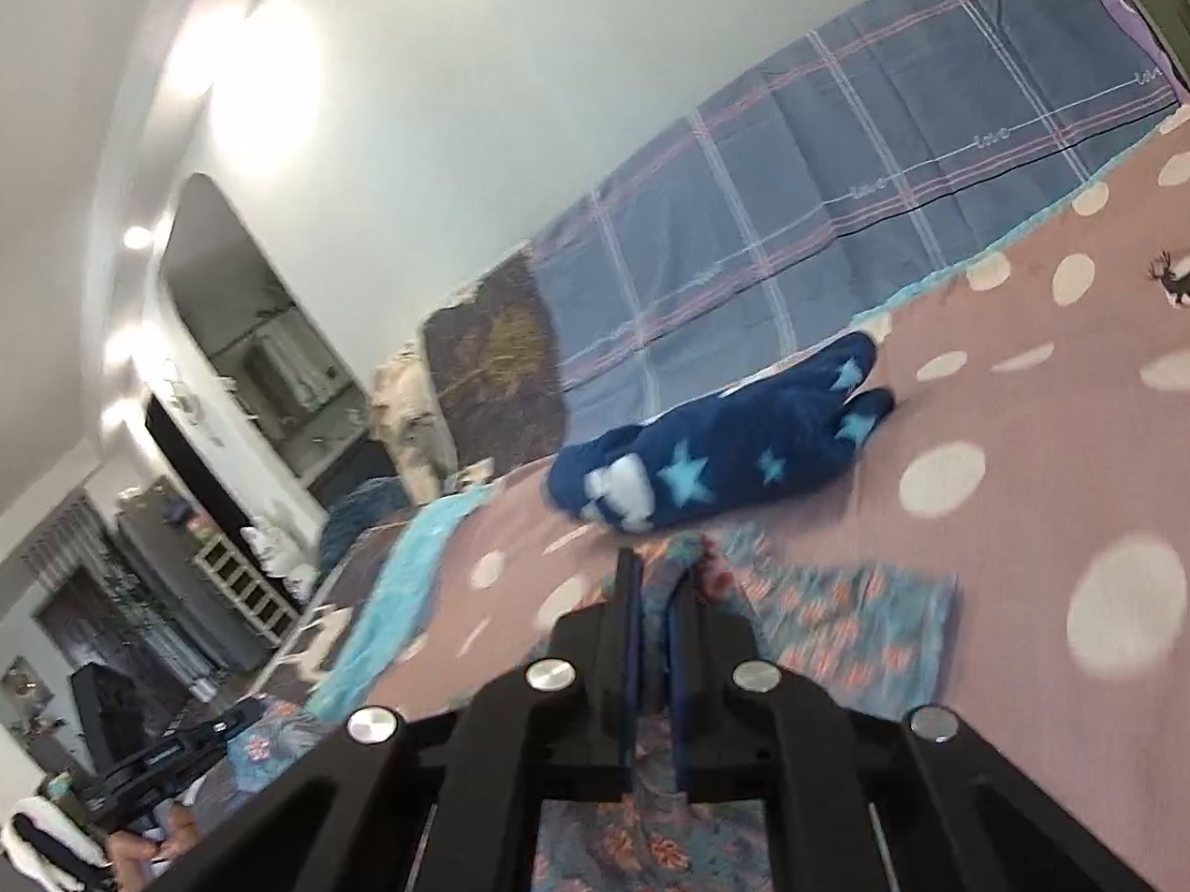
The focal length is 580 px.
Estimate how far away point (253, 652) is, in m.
3.506
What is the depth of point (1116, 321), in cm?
38.4
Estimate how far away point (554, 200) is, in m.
1.399
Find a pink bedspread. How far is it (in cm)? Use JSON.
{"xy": [1040, 385], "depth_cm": 37.0}
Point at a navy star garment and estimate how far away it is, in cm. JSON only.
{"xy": [780, 435], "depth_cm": 44.0}
